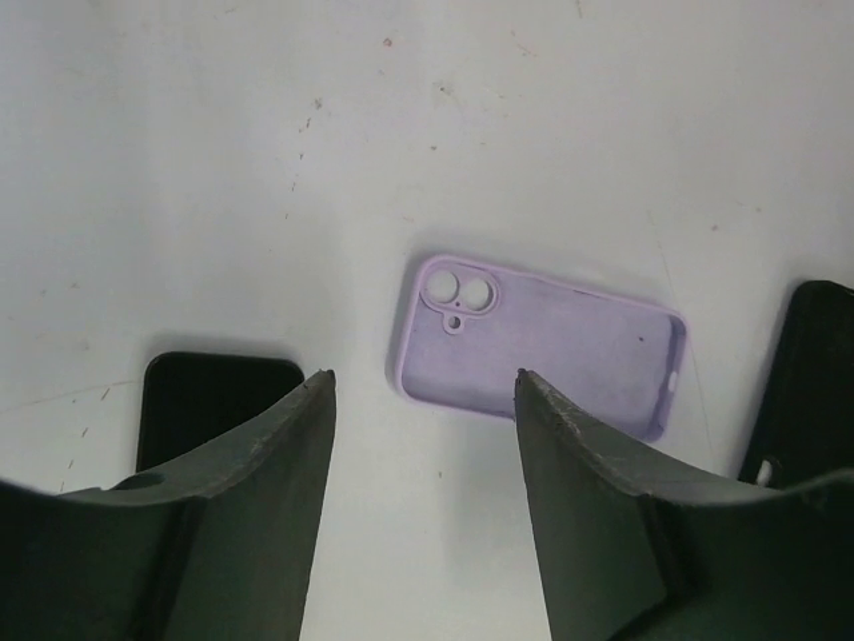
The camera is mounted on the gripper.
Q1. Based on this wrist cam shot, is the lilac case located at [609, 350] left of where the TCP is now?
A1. no

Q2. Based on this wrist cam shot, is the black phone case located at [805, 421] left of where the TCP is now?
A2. no

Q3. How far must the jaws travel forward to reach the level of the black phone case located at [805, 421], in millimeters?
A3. 57

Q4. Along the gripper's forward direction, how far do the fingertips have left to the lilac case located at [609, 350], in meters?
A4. 0.081

